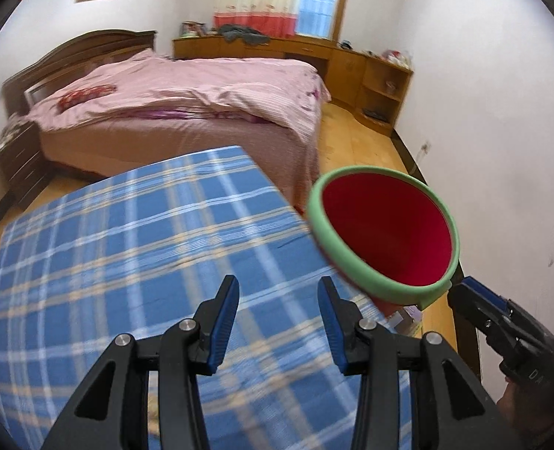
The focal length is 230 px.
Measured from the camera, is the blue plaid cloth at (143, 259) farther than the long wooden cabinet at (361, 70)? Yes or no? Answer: no
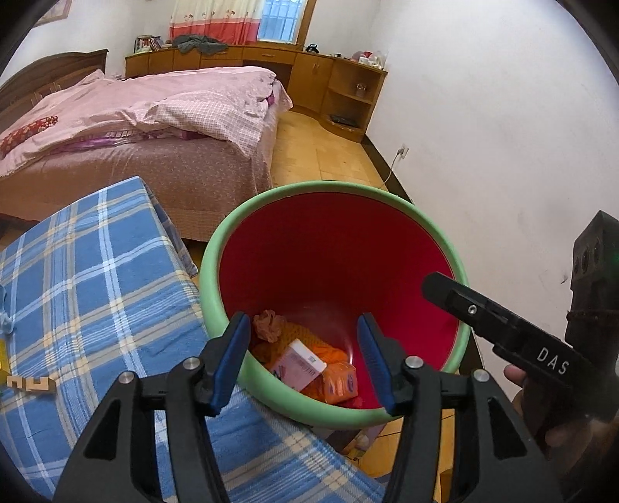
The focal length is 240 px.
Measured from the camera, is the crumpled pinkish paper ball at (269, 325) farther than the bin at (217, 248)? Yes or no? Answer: yes
